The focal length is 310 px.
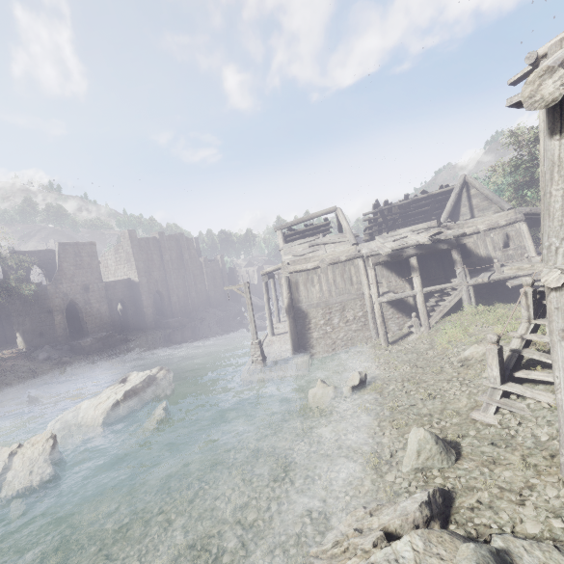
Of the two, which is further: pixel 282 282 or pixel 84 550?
pixel 282 282

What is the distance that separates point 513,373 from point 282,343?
1583 centimetres

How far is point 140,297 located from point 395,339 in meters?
32.2

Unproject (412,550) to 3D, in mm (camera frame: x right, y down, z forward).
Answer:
(1851, 3836, 4382)

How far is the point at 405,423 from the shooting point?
29.2 feet

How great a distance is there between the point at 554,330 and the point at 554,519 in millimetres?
2881

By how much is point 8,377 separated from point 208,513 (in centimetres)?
2381

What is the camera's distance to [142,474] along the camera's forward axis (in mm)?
10554

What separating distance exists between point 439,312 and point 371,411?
28.9 ft

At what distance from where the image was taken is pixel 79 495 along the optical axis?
1010 cm

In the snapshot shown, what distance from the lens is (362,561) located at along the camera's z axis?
458cm

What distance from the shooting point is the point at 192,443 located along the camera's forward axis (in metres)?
12.0

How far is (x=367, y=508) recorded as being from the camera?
20.1ft

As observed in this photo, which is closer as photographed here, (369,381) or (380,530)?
(380,530)

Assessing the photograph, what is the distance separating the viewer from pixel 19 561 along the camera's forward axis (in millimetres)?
7740

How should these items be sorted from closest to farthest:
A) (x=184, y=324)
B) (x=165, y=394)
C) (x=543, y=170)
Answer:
(x=543, y=170)
(x=165, y=394)
(x=184, y=324)

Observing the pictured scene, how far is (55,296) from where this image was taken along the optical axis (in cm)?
2916

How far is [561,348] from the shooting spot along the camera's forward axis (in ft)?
16.6

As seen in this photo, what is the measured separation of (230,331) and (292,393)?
24374mm

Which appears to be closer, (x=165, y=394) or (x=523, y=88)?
(x=523, y=88)

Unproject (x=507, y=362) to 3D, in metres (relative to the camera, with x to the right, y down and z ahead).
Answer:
(6.10, 2.18, 8.37)

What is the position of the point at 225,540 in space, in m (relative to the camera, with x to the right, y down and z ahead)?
(-1.27, 5.75, 6.81)

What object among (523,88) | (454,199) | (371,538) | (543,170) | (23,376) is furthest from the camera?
(23,376)
